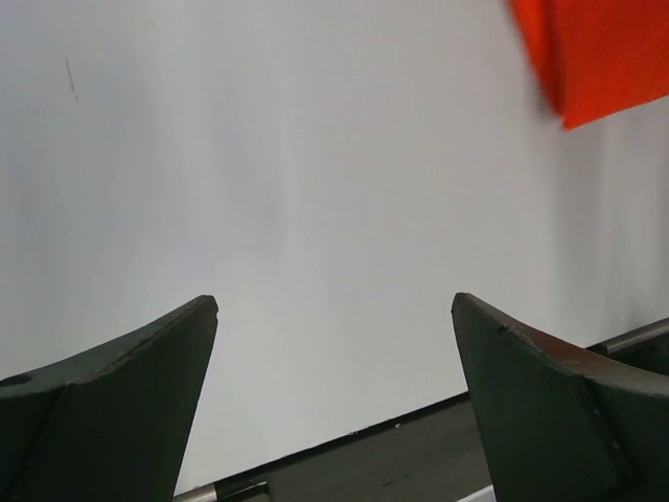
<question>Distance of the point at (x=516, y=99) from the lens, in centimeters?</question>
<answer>38.8 cm.</answer>
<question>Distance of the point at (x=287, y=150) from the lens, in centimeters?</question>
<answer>30.8 cm.</answer>
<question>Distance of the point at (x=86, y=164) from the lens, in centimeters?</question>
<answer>25.8 cm.</answer>
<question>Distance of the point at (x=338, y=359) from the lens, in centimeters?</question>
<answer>36.0 cm.</answer>
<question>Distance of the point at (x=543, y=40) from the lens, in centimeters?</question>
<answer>37.8 cm.</answer>
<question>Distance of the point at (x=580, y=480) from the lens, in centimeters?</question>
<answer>7.5 cm.</answer>
